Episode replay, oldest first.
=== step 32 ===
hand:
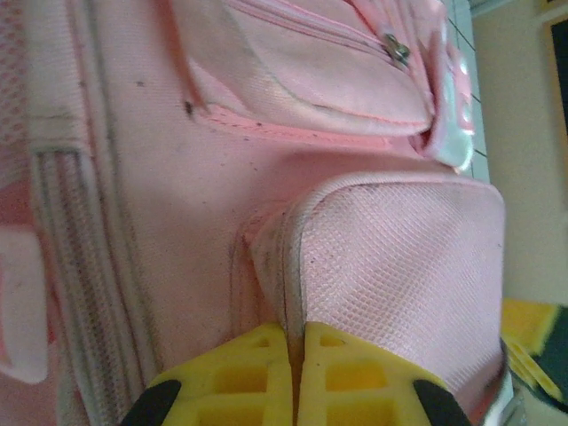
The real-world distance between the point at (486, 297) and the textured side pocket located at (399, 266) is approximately 8.6cm.
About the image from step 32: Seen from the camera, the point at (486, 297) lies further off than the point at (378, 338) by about 6.6cm.
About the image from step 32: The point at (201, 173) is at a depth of 11.5cm.
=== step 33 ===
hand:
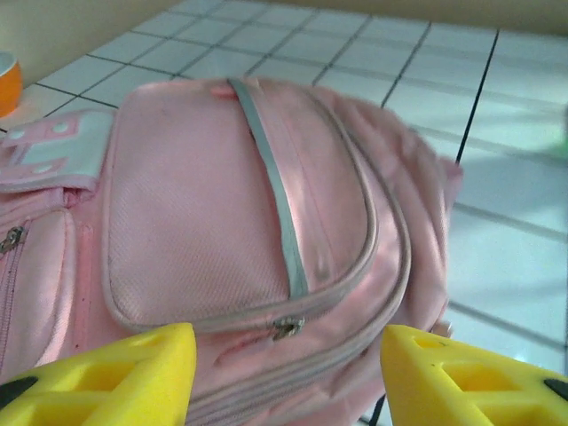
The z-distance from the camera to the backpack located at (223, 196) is 19.6cm.
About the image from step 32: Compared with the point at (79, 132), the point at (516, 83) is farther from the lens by 54.2cm.
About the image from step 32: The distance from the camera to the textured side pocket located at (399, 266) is 12.0cm.
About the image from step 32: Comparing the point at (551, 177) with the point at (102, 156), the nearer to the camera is the point at (102, 156).
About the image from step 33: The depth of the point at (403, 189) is 23.5cm.
